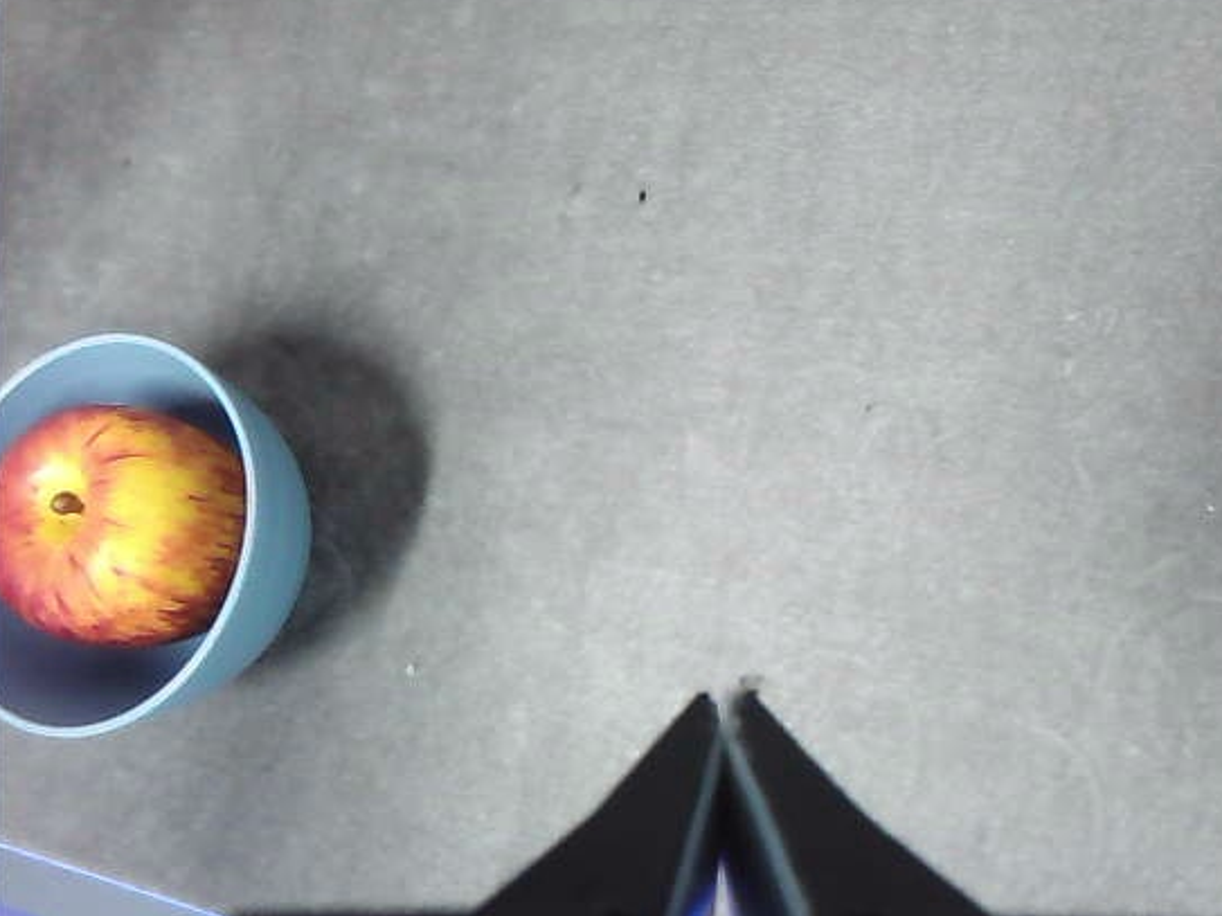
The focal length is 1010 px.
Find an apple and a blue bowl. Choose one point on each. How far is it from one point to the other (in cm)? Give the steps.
Apple: pixel (118, 512), depth ≈ 29.1 cm
Blue bowl: pixel (59, 687), depth ≈ 31.5 cm
Gap across the image ≈ 6.3 cm
Depth gap = 31.5 - 29.1 = 2.4 cm
Distance = √(gap across the image² + depth gap²) = √(6.3² + 2.4²) = 6.7 cm
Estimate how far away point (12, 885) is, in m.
0.360
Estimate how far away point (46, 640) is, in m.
0.328
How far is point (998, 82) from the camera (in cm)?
30.5
